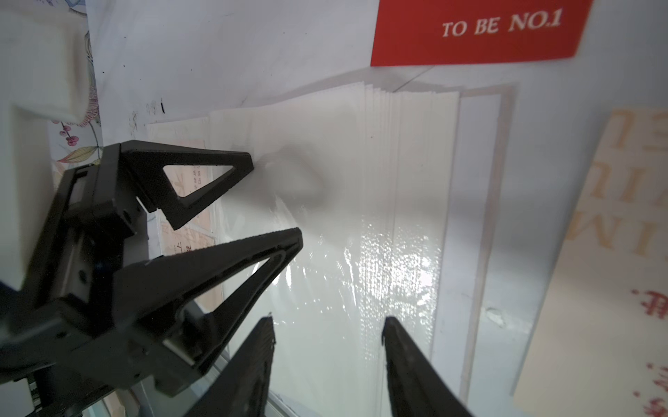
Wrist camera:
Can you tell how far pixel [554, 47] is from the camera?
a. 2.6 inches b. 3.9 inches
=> b.
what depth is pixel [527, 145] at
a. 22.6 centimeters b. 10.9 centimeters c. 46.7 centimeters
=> b.
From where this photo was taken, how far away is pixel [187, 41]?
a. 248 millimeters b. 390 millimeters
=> a.
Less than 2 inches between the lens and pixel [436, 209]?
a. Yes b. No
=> b.
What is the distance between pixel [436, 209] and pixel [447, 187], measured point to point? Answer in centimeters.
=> 1.3 centimeters
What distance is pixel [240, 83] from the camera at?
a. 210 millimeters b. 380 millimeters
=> a.
